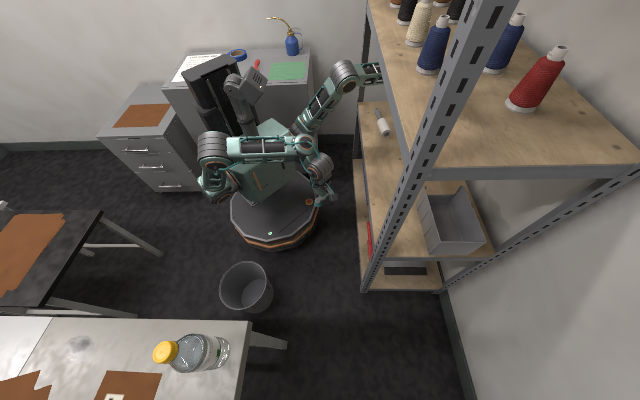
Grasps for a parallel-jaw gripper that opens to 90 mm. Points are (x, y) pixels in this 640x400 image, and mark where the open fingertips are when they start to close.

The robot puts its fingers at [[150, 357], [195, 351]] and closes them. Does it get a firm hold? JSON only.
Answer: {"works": true}

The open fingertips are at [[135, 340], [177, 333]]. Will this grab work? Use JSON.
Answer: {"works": false, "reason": "slips"}

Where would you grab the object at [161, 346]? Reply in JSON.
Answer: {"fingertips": [[167, 371], [178, 335]]}

